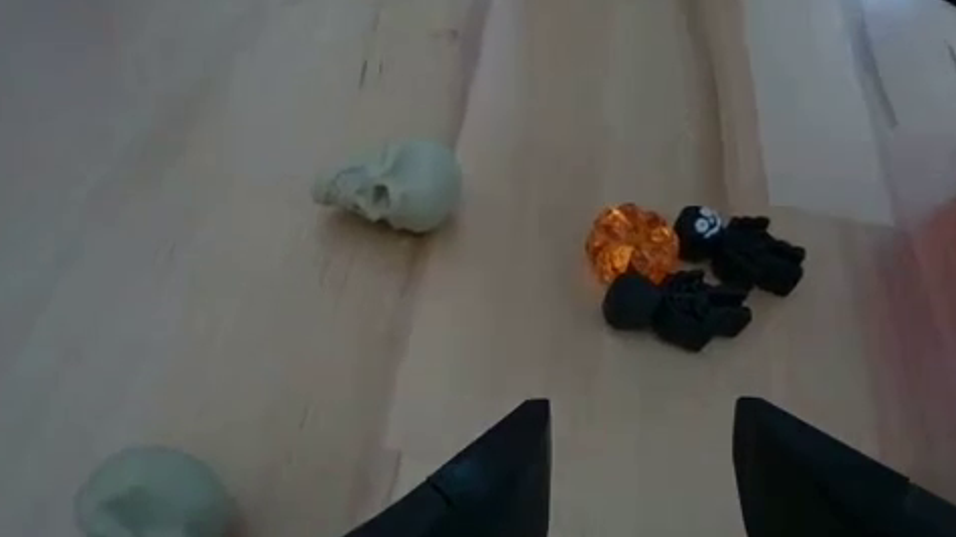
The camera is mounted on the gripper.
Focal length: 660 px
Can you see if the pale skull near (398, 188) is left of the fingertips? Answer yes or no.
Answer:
yes
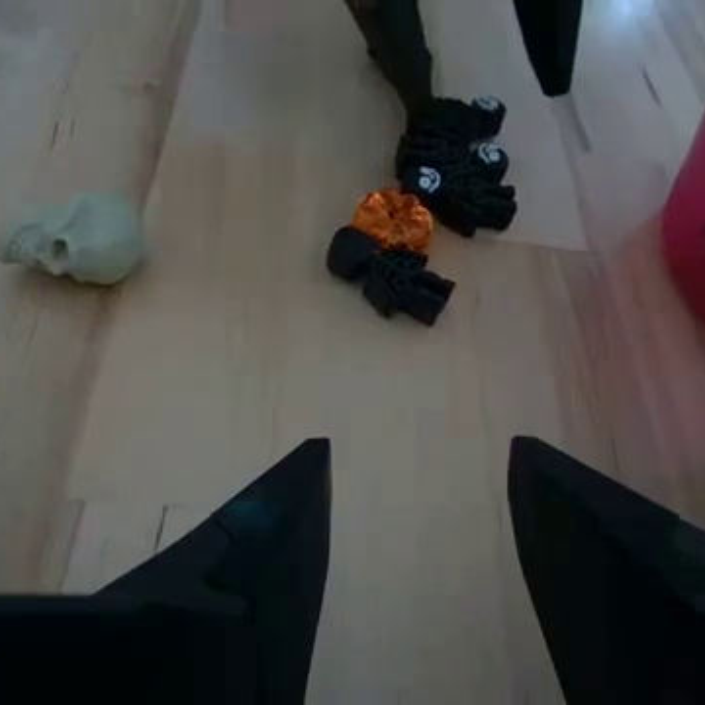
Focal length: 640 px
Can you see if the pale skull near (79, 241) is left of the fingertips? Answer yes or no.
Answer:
yes
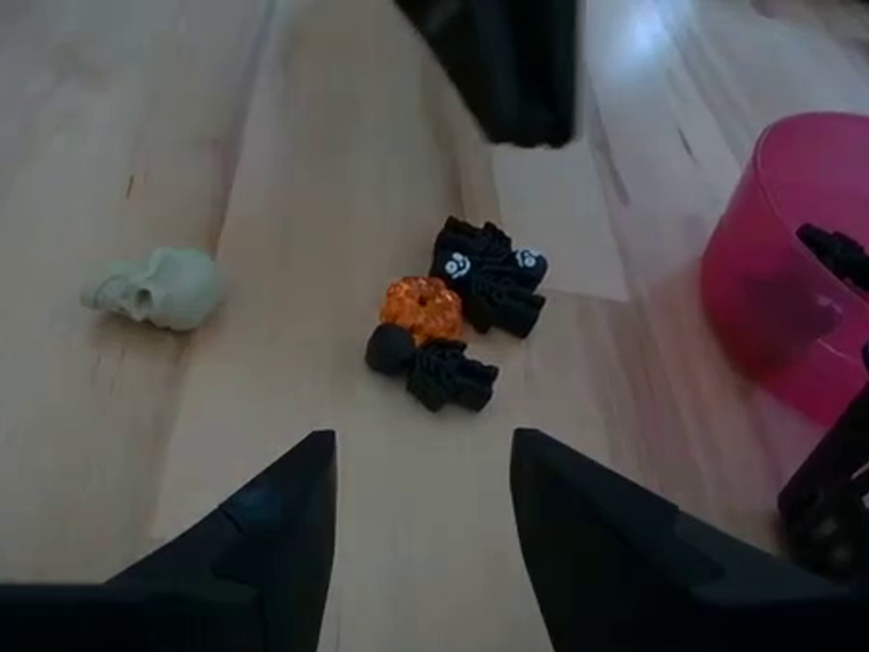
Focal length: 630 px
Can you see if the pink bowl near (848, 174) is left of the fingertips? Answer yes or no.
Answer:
no
